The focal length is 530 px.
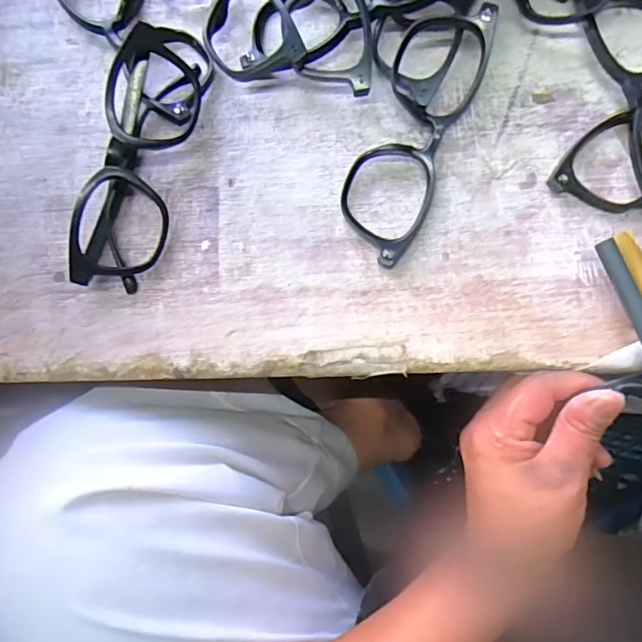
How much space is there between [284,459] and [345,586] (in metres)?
0.101

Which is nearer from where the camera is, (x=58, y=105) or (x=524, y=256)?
(x=524, y=256)

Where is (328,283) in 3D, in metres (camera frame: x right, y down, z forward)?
(0.004, -0.020, 0.287)

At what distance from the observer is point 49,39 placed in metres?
0.321

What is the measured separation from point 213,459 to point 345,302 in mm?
118

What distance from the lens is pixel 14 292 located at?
0.988ft

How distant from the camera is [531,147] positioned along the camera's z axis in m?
0.288

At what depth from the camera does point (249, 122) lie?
303 millimetres

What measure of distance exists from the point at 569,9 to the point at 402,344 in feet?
0.691

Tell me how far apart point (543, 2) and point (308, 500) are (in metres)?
0.343

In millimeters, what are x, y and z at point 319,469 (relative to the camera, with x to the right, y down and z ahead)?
(-1, 109, 387)

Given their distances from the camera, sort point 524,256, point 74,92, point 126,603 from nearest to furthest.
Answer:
1. point 126,603
2. point 524,256
3. point 74,92

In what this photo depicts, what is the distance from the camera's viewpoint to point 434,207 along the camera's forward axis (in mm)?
288

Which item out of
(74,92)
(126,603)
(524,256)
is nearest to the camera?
(126,603)

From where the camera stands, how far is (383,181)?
29.3cm

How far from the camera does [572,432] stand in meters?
0.258

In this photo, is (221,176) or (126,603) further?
(221,176)

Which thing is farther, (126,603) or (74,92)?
(74,92)

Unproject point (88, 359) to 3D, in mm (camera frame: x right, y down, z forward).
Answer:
(-129, 21, 293)

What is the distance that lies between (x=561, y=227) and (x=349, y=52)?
0.156 m

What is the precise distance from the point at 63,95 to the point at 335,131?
0.165 m

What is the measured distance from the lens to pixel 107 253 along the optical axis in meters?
0.293

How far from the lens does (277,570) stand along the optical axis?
308mm
